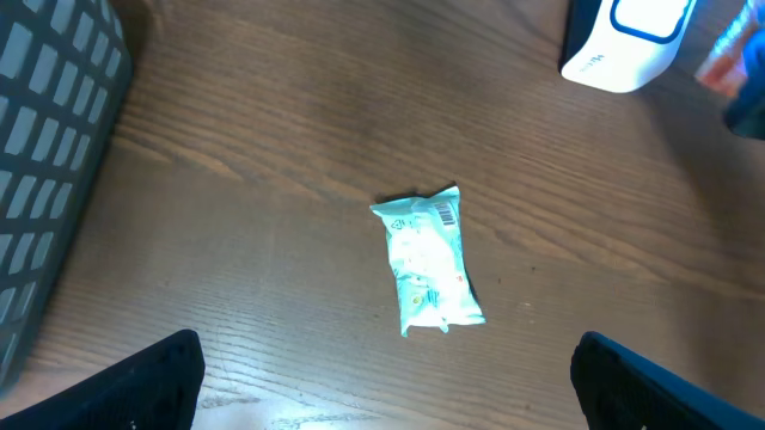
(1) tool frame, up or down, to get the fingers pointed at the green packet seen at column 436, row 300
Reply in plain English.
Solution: Move down.
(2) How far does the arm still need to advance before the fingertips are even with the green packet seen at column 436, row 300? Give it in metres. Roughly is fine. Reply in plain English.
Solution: Looks like 0.20 m.
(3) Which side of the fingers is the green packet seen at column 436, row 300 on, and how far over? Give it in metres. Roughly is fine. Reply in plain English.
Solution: Around 0.04 m right.
